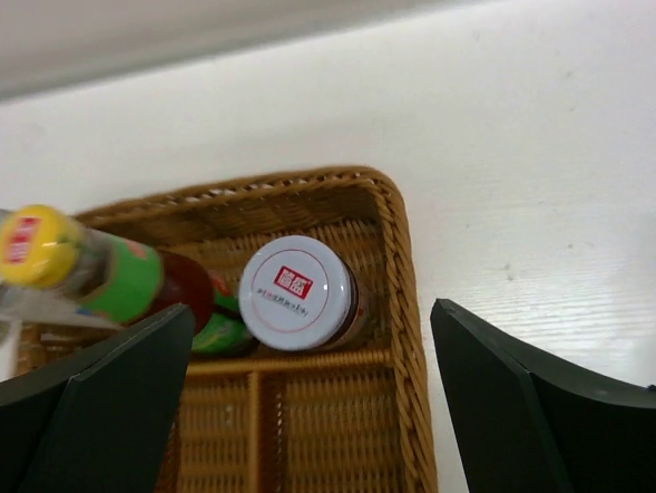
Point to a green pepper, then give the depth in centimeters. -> I can't find the green pepper in this picture.
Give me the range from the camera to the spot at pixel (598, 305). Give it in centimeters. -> 28.9 cm.
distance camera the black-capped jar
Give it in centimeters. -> This image doesn't seem to have a black-capped jar in it.
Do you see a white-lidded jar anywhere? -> Yep.
